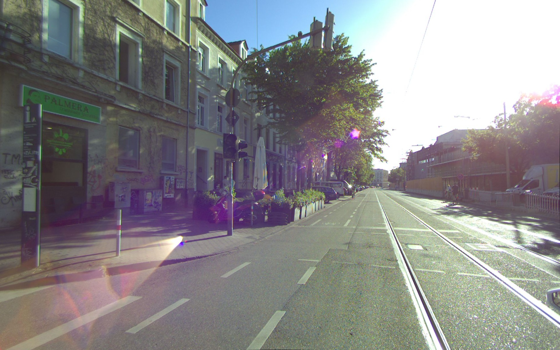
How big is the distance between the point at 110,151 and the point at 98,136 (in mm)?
788

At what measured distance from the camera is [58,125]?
9326 millimetres

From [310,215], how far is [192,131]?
8037mm

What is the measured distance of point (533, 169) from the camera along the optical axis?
25985 millimetres

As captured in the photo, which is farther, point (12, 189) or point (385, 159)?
point (385, 159)

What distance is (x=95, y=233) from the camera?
804 centimetres

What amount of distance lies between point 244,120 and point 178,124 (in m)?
9.60

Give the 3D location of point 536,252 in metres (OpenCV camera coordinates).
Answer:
(5.98, 1.70, 6.76)

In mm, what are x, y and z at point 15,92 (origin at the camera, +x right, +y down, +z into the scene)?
(-7590, -2315, 8166)

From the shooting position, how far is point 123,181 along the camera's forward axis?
38.1ft

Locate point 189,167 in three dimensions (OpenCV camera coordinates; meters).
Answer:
(-5.23, -0.51, 16.17)

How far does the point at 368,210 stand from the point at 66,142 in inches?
587

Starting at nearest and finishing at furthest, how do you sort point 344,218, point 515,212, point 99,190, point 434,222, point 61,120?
point 61,120 < point 99,190 < point 434,222 < point 344,218 < point 515,212

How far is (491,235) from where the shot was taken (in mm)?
8838

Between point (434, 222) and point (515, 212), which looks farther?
point (515, 212)

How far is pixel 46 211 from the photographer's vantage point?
898 cm

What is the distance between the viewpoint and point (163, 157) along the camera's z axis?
1440 centimetres

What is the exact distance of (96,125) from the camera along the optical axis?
34.8ft

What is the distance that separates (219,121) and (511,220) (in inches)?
686

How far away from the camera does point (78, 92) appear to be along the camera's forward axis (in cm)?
989

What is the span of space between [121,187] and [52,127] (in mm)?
2962

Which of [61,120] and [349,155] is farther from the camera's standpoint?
[349,155]

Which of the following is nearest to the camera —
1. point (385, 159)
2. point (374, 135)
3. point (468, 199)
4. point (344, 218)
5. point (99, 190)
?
point (99, 190)
